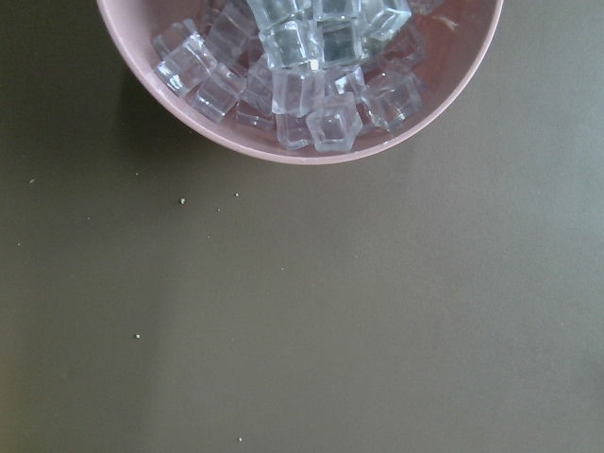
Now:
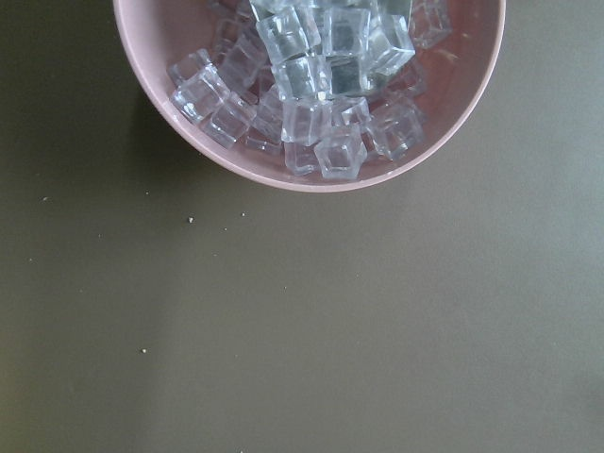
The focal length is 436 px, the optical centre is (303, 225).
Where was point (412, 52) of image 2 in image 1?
[409, 14]
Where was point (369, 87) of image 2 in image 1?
[364, 55]
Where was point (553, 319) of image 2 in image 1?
[560, 298]
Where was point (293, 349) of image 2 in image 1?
[292, 333]
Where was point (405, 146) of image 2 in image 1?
[402, 116]
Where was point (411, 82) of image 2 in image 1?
[408, 51]
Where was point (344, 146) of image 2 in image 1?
[337, 115]
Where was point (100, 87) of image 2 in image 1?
[85, 64]
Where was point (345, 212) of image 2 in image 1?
[343, 191]
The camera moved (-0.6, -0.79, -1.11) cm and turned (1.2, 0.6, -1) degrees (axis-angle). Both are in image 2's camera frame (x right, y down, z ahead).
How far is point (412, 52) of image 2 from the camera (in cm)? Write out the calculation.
In image 1: (409, 14)
Lens distortion: small
With the camera's turn undone = (409, 14) rotated by (-1.2, -0.6, 1) degrees = (407, 27)
Shift in y = 27 - 52 = -25 px
Pixels from centre = 27 - 225 = -198 px
Depth = (focal length * move down - pixels from centre * move ahead) / shift = (436 * (-0.79) - (-198) * (-1.11)) / (-25) = (-344.44 - 219.78) / (-25) = -564.22 / (-25) = 22.6 cm
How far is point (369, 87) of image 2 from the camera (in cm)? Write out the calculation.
In image 1: (364, 55)
Lens distortion: small
With the camera's turn undone = (364, 55) rotated by (-1.2, -0.6, 1) degrees = (362, 67)
Shift in y = 67 - 87 = -20 px
Pixels from centre = 67 - 225 = -158 px
Depth = (focal length * move down - pixels from centre * move ahead) / shift = (436 * (-0.79) - (-158) * (-1.11)) / (-20) = (-344.44 - 175.38) / (-20) = -519.82 / (-20) = 26.0 cm
